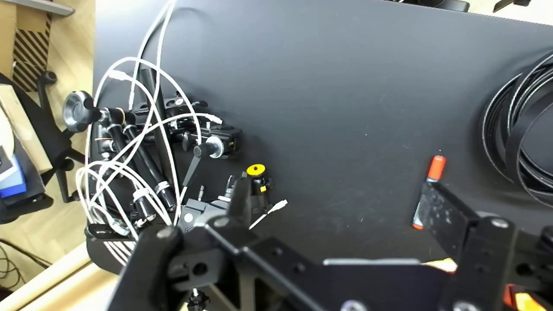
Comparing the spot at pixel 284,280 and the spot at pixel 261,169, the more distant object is the spot at pixel 261,169.
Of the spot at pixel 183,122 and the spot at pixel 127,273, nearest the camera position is the spot at pixel 127,273.
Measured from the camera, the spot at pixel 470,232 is 11.7 cm away.
